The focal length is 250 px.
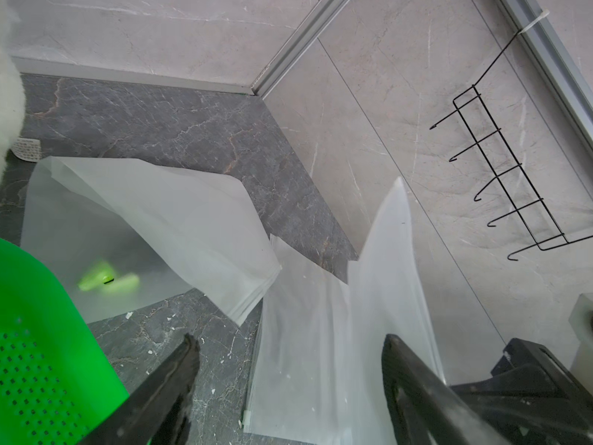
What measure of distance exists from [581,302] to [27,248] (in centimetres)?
40.6

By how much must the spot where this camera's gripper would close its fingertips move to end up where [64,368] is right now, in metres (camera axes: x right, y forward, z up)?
(-0.118, 0.032, -0.024)

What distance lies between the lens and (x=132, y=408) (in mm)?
63

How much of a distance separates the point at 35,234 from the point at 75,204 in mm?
40

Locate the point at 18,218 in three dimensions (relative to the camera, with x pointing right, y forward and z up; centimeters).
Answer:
(-23.6, 20.5, 0.4)

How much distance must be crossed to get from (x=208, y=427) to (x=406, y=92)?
0.637m

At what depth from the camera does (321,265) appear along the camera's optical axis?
51.3cm

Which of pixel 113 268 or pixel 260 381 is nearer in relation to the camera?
pixel 113 268

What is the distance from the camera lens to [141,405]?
0.064 metres

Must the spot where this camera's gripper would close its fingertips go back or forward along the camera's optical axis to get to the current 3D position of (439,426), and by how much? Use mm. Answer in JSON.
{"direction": "back", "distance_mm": 33}

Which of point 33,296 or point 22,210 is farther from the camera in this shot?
point 22,210

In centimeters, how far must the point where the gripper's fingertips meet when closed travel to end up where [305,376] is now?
30.5

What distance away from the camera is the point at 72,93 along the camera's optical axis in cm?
27.9

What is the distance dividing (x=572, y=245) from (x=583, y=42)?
0.348 meters

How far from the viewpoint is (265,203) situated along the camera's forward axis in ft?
1.501

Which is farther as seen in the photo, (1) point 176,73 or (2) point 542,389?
(1) point 176,73

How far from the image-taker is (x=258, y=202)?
1.463ft

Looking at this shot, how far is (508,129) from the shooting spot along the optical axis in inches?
19.47

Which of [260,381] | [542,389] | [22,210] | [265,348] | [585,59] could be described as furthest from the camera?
[585,59]

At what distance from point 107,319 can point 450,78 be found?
66.6 cm

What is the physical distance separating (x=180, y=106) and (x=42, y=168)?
0.220 metres

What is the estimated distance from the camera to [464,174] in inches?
21.76

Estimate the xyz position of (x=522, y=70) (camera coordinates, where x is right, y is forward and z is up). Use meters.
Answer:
(0.416, 0.457, 0.263)

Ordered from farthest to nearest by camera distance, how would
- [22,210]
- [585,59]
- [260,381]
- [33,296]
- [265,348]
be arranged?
[585,59], [265,348], [260,381], [22,210], [33,296]

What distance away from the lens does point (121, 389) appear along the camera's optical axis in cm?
13.8

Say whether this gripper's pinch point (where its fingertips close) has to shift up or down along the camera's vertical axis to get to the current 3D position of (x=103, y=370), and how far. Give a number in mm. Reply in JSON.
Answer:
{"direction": "down", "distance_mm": 28}

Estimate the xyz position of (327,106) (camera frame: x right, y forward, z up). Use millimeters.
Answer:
(80, 627, 279)
